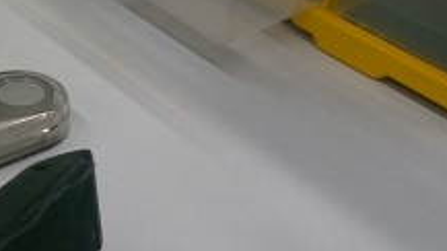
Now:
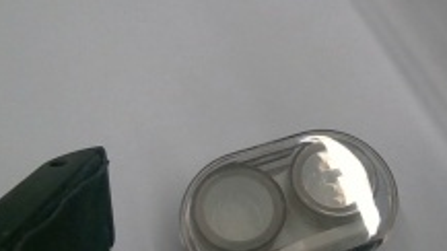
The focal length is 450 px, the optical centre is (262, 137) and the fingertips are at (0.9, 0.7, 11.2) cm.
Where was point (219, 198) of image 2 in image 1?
out of view
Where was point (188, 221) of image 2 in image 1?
out of view
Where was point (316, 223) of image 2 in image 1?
[9, 115]
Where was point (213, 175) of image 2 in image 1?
out of view
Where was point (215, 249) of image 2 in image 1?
out of view
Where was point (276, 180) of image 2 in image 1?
out of view
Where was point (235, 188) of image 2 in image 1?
out of view
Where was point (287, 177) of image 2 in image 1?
out of view
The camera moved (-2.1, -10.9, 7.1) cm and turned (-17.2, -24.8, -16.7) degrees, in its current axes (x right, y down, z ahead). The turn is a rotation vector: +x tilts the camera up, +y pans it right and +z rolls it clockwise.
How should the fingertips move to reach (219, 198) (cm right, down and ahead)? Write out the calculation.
Same point in image 1: out of view, so can't triangulate
Depth ≈ 12.5 cm
Right of the camera = (x - centre x) · depth / focal length = (219 - 262) · 12.5 / 450 = -1.2 cm
Down from the camera = (y - centre y) · depth / focal length = (198 - 137) · 12.5 / 450 = 1.7 cm
From the fingertips = (right, down, depth) - fingertips = (-1.2, 1.7, 12.5) - (0.9, 0.7, 11.2) = (-2.1, 1.0, 1.3) cm
Between the fingers? maybe
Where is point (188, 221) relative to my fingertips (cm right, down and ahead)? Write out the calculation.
Same point in image 1: out of view, so can't triangulate
Depth ≈ 12.2 cm
Right of the camera = (x - centre x) · depth / focal length = (188 - 262) · 12.2 / 450 = -2.0 cm
Down from the camera = (y - centre y) · depth / focal length = (221 - 137) · 12.2 / 450 = 2.3 cm
From the fingertips = (right, down, depth) - fingertips = (-2.0, 2.3, 12.2) - (0.9, 0.7, 11.2) = (-2.9, 1.6, 1.0) cm
Between the fingers? no
